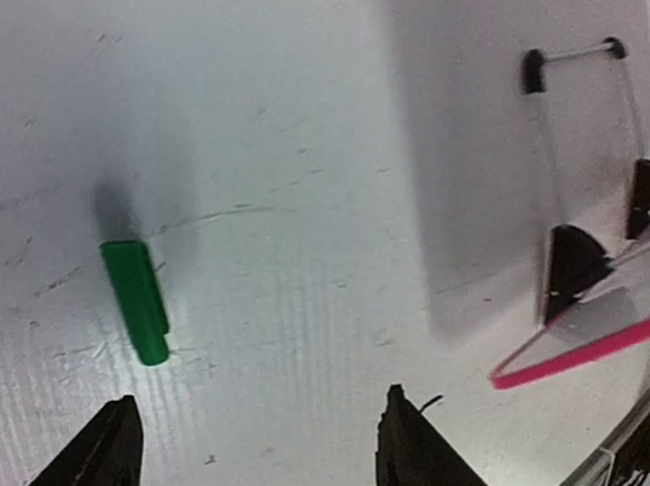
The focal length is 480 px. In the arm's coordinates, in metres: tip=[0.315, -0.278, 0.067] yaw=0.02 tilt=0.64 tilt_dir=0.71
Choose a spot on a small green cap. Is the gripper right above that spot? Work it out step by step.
Small green cap: at (128, 263)
Going straight down, the gripper lands at: (171, 331)
Error right in the image ~ -0.014 m
Error up in the image ~ 0.024 m
Image right, in the arm's axes = (cos(yaw), sin(yaw)) = (cos(0.02), sin(0.02)) = (1.000, 0.020)
Image up, in the arm's axes = (-sin(yaw), cos(yaw)) = (-0.020, 1.000)
Move = error right * image right + error up * image up = -0.014 * (1.000, 0.020) + 0.024 * (-0.020, 1.000) = (-0.014, 0.024) m
New position = tip + move = (0.315, -0.278) + (-0.014, 0.024) = (0.301, -0.254) m
Distance to move = sqrt((-0.014)**2 + 0.024**2) = 0.028 m
Lined up (within 0.02 m)? 0.028 >= 0.02, so no
